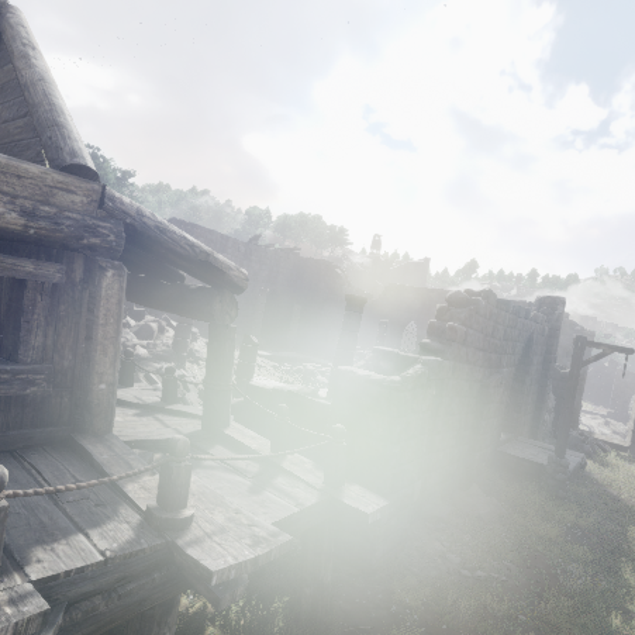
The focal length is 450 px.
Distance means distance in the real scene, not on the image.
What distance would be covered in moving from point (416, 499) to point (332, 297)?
997 inches

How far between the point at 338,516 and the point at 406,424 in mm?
1963

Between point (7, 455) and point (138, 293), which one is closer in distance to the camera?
point (7, 455)

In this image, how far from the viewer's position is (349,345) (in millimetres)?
11810

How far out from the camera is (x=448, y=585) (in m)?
7.16

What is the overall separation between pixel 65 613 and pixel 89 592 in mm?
183

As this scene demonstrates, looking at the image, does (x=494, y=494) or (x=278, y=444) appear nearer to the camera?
(x=278, y=444)

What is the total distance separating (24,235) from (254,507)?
3834mm

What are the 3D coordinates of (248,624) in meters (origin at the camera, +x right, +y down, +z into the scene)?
(-0.79, 3.69, 5.58)

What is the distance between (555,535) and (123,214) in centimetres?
1058

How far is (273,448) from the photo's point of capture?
22.2 feet

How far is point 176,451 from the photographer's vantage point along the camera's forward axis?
434cm

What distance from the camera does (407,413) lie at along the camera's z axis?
298 inches

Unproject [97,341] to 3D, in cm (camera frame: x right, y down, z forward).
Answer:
(-258, 29, 573)

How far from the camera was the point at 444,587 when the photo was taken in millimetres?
7118

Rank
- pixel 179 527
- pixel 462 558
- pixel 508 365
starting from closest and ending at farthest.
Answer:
1. pixel 179 527
2. pixel 462 558
3. pixel 508 365

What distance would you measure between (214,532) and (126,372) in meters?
6.04

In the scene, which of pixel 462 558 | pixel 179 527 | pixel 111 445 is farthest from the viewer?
pixel 462 558

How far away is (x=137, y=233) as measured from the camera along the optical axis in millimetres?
6065

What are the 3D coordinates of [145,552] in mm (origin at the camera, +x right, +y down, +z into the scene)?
(-1402, 1964, 3966)

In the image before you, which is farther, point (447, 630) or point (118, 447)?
point (447, 630)

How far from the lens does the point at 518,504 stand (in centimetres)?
1090

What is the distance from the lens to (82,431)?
5.77 metres
